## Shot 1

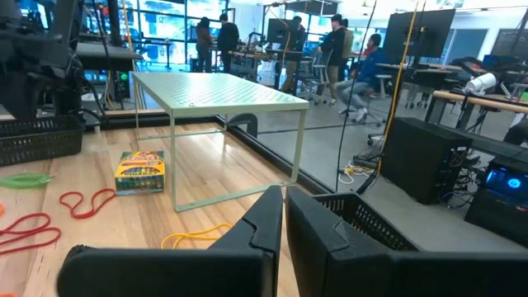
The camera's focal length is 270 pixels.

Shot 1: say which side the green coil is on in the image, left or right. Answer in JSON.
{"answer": "left"}
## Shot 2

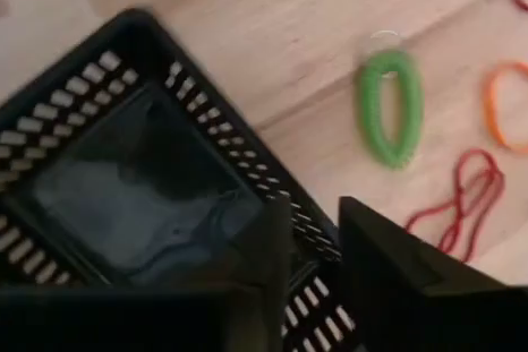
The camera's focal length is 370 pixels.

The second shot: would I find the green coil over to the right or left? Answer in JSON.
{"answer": "right"}
